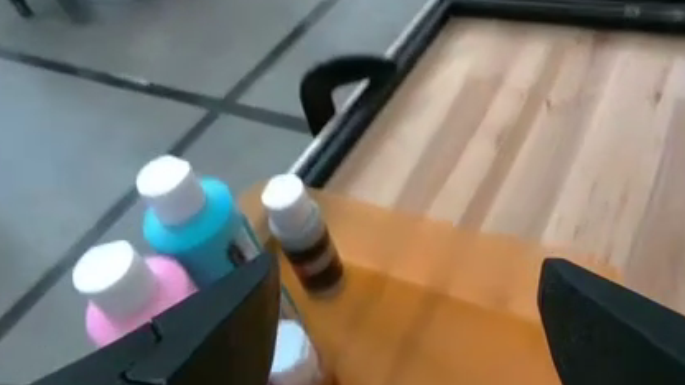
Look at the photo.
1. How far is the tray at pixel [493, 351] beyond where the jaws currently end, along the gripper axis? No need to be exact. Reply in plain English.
The forward distance from the fingertips along the tool axis to the tray at pixel [493, 351] is 18 cm.
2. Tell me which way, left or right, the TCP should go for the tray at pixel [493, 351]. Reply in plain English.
Relative to the gripper, the tray at pixel [493, 351] is on the right.
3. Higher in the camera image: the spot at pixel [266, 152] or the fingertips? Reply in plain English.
In the camera image, the spot at pixel [266, 152] appears higher than the fingertips.
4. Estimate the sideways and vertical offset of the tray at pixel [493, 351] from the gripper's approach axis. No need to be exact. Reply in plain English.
To line the gripper up with the tray at pixel [493, 351] in its own frame, it should move 7 cm right and 15 cm down.
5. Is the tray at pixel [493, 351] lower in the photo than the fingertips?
Yes.
